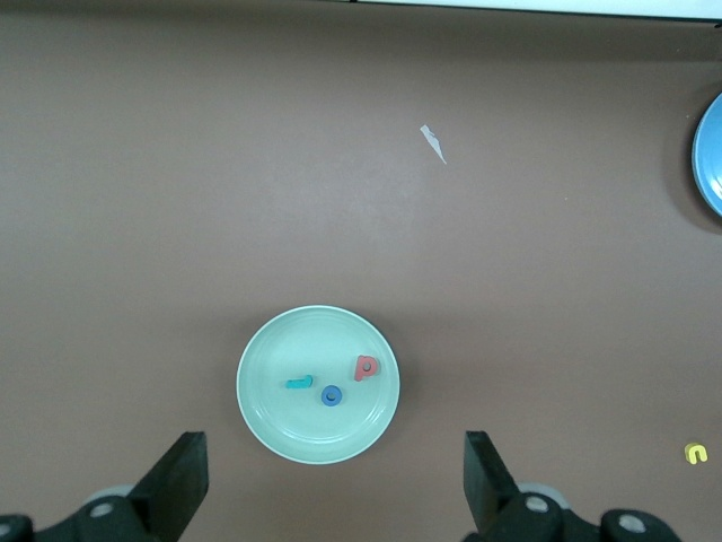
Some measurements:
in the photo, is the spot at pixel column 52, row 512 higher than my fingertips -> No.
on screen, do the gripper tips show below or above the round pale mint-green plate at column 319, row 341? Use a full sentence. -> In the picture, the gripper tips are below the round pale mint-green plate at column 319, row 341.
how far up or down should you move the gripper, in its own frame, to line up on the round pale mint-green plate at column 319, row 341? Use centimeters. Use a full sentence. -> The up/down move of the end effector in its own frame that lines it up with the round pale mint-green plate at column 319, row 341 is 5.4 centimeters down.
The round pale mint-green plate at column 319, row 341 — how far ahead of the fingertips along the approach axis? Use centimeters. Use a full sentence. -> Counting only the direction the gripper points, the round pale mint-green plate at column 319, row 341 is ahead of the jaw tips by 38.3 centimeters.
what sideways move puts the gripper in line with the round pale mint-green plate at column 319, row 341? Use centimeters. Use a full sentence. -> The side-to-side move that centers the gripper on the round pale mint-green plate at column 319, row 341 is 4.7 centimeters to the left.
